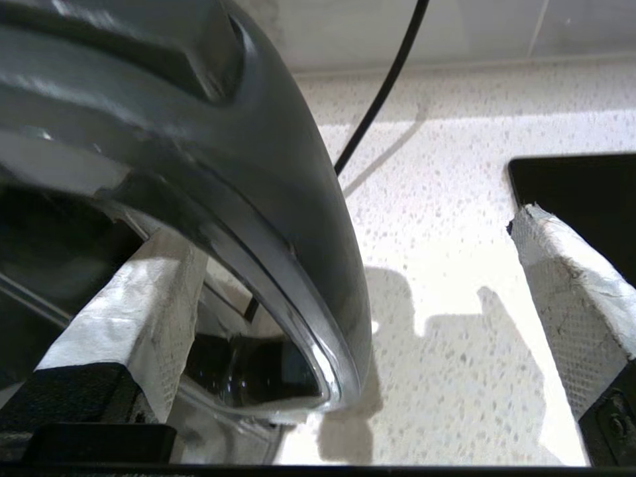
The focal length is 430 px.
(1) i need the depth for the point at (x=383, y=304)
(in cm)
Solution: 28.4 cm
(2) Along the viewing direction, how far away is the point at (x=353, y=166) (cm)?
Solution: 35.4 cm
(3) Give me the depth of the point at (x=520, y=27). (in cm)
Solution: 29.5 cm
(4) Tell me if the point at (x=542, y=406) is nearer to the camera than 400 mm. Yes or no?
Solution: Yes
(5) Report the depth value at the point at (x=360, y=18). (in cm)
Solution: 29.1 cm
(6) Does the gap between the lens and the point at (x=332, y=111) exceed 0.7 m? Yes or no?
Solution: No
